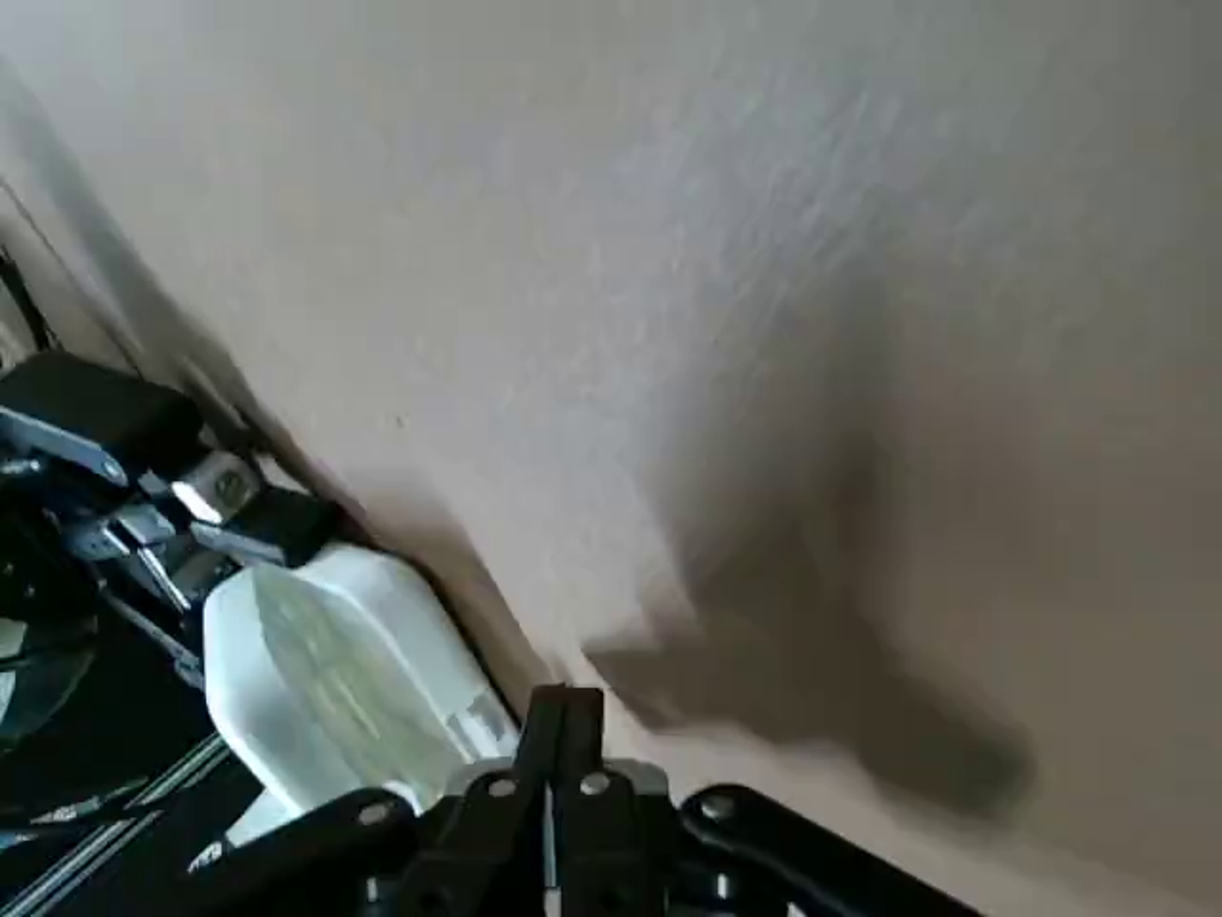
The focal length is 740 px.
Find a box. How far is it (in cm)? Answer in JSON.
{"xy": [335, 677], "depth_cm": 20.3}
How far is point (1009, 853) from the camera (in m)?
0.102
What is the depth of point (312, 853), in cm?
9.4
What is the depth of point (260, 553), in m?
0.194
